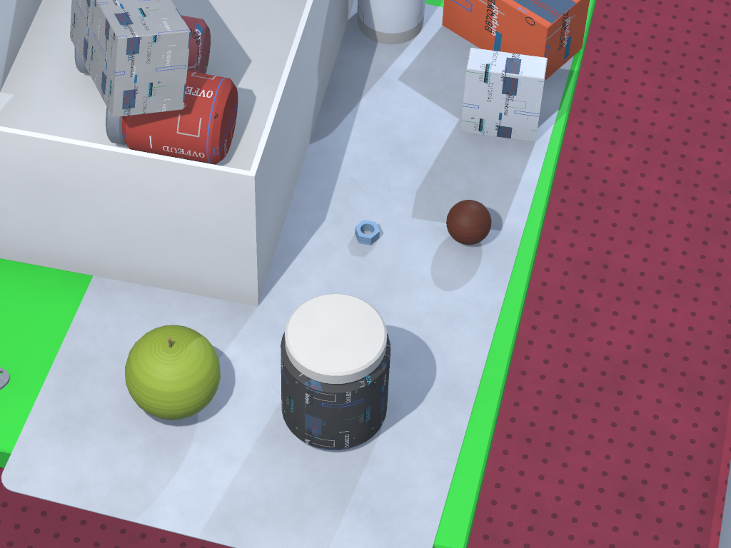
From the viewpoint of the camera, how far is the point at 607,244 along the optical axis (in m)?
2.528

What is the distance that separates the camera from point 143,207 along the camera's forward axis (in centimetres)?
157.8

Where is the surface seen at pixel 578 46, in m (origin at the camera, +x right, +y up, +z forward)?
(0.205, 0.219, 1.844)

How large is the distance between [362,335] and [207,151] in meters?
0.289

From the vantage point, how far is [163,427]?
157.1cm

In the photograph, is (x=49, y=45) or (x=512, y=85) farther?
(x=49, y=45)

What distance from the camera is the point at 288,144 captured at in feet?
5.412

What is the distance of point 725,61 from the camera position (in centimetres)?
274.3

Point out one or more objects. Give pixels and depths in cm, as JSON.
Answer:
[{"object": "nut", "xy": [367, 227], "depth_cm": 170.2}, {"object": "jar", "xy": [335, 372], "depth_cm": 147.8}]

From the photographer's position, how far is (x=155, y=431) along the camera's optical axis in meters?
1.568

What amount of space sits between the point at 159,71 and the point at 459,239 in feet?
0.977

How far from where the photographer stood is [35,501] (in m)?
2.262

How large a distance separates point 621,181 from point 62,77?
3.322 feet

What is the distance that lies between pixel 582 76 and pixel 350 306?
1278mm

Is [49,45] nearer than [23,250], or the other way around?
[23,250]

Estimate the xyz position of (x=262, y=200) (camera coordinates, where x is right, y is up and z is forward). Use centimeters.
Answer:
(-8.5, 6.1, 157.2)

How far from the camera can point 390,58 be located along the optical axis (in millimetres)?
1838

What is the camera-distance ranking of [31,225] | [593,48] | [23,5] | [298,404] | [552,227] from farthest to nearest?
[593,48] > [552,227] > [23,5] > [31,225] > [298,404]
